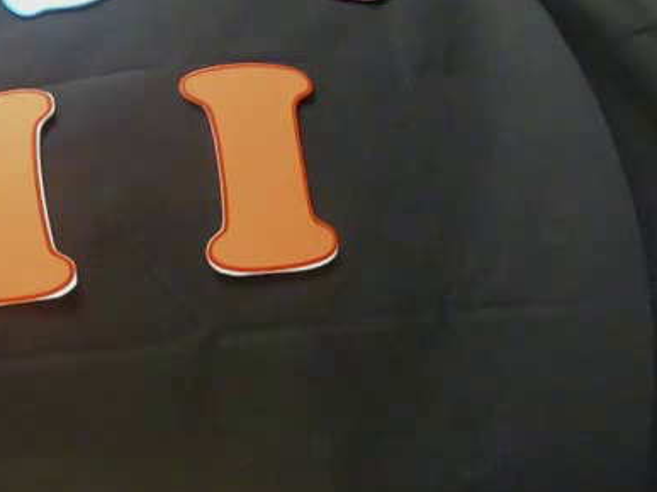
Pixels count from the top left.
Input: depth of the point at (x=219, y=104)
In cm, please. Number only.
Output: 65.5
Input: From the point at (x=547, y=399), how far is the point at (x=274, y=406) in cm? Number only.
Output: 39.2
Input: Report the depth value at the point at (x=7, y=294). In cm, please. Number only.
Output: 55.8
